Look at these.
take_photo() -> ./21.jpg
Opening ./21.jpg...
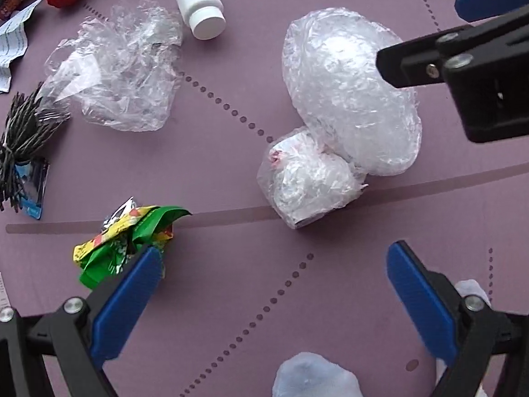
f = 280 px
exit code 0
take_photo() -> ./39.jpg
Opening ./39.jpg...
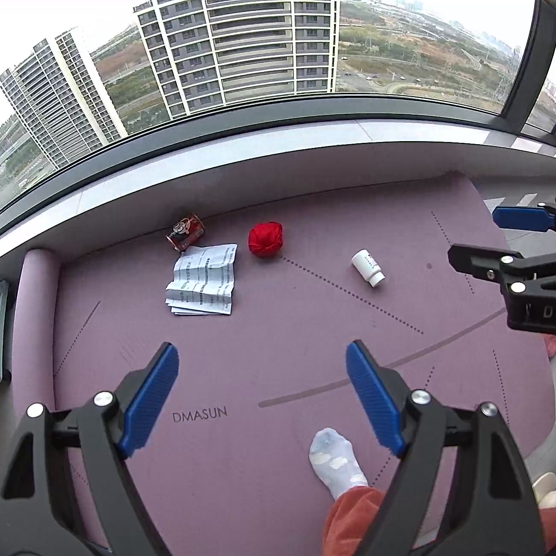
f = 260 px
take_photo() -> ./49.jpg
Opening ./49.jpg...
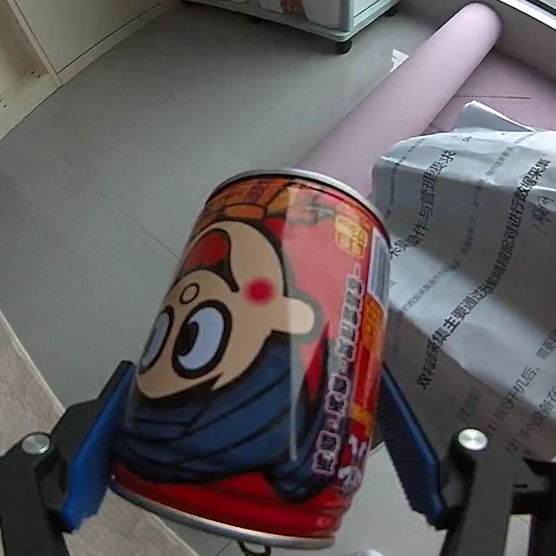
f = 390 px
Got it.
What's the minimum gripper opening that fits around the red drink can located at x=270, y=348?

I'd say 5.7 cm.

